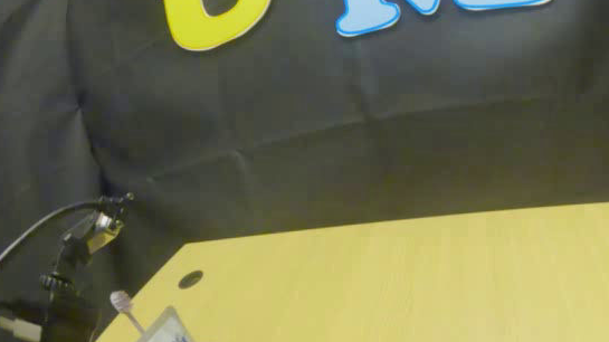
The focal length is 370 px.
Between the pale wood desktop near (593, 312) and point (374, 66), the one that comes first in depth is the pale wood desktop near (593, 312).
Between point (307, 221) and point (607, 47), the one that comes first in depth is point (607, 47).
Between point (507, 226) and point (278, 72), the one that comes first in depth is point (507, 226).
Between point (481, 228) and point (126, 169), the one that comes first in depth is point (481, 228).
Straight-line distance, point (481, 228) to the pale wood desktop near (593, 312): 24 cm.
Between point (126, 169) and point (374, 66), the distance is 70 cm.
